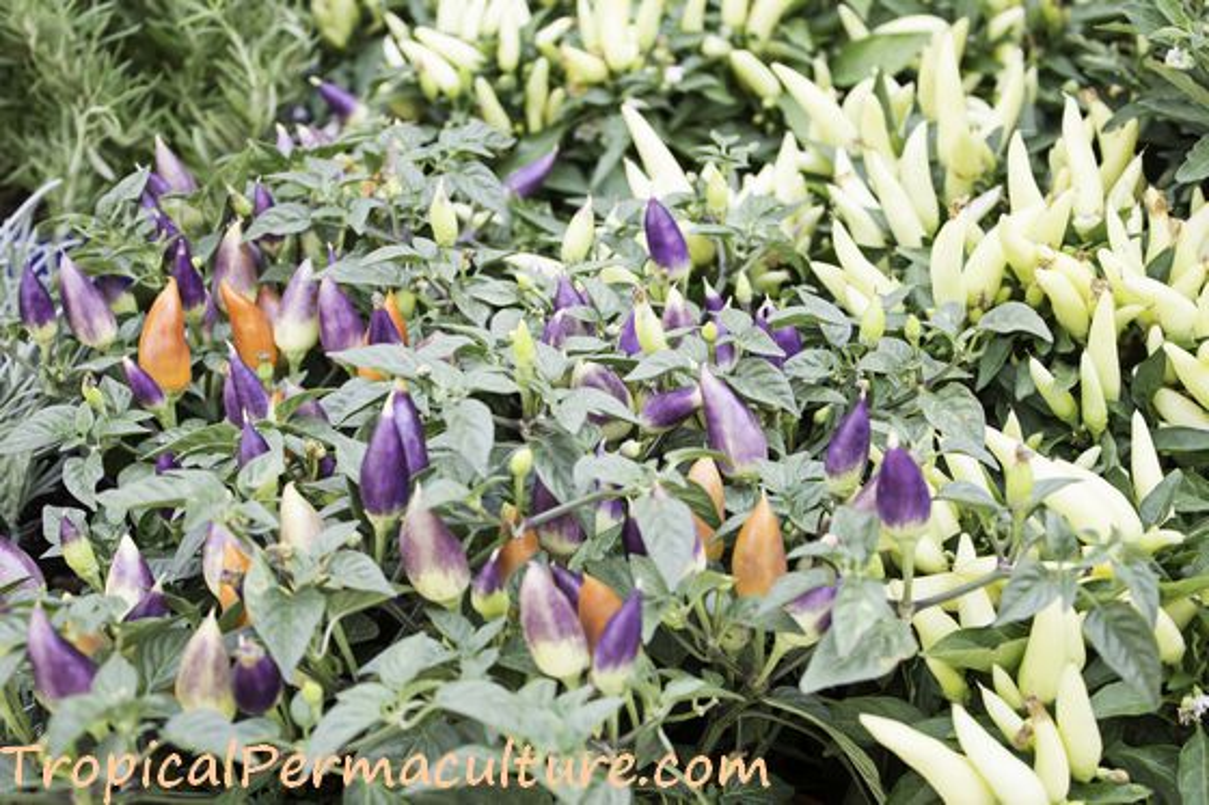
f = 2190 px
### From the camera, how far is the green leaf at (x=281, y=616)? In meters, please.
0.522

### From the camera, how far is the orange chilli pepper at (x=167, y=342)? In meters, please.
0.645

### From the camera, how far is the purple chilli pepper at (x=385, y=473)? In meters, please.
0.548

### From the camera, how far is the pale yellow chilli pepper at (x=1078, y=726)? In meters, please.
0.556

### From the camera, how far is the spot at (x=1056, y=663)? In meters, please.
0.563

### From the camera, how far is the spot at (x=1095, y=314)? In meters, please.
0.646

